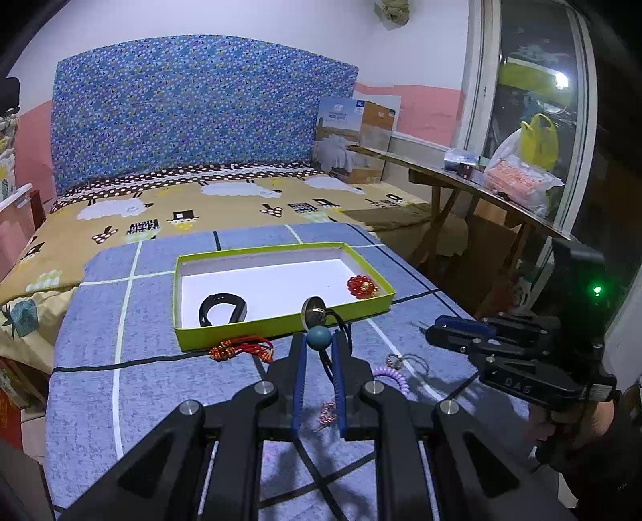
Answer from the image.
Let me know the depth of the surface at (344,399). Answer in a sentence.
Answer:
It's 72 millimetres away.
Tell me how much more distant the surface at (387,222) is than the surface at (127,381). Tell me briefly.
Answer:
659 millimetres.
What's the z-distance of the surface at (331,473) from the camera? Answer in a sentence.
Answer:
It's roughly 150 millimetres from the lens.
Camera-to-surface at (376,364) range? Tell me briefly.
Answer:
About 259 millimetres.
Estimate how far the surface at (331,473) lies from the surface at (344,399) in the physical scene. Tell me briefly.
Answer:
Roughly 142 millimetres.
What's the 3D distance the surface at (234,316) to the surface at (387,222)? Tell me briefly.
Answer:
Around 704 millimetres, point to point.
